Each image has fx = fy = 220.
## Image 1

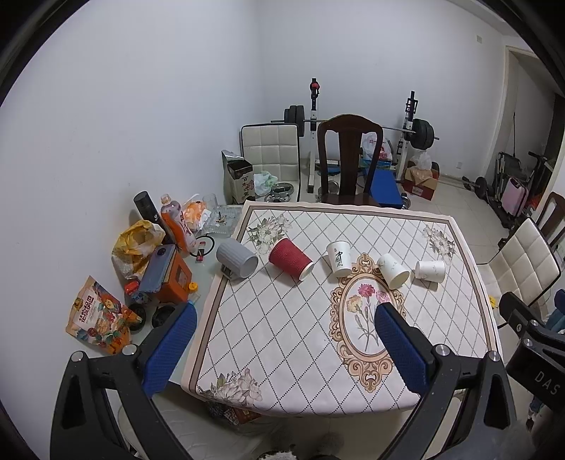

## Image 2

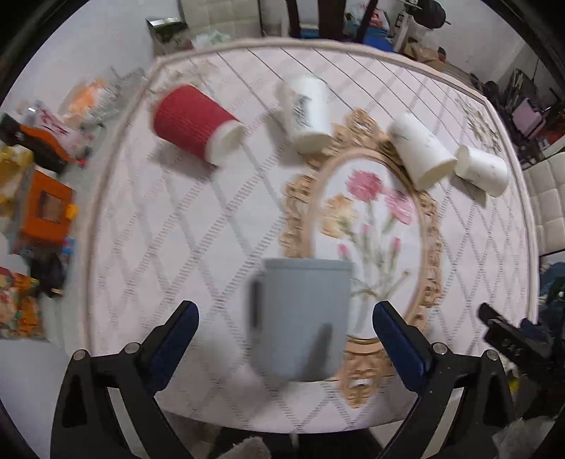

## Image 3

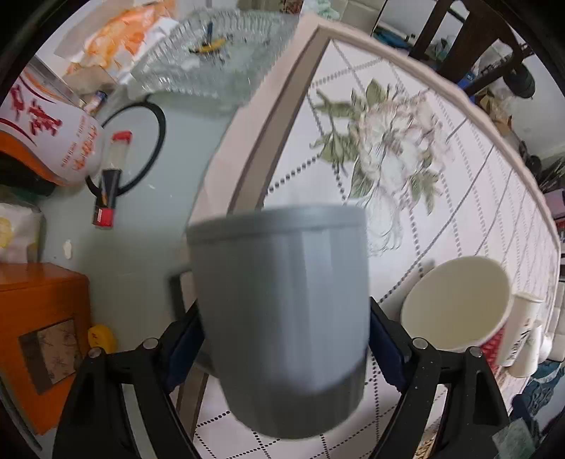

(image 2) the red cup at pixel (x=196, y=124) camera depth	20.5 cm
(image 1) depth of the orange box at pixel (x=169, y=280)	49.8 cm
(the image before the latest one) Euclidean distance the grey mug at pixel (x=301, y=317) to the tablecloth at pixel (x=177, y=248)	17.8 cm
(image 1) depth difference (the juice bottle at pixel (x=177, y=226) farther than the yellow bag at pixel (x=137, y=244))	8.9 cm
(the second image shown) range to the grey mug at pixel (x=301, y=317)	15.3 cm
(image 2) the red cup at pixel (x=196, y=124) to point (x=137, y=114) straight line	23.3 cm
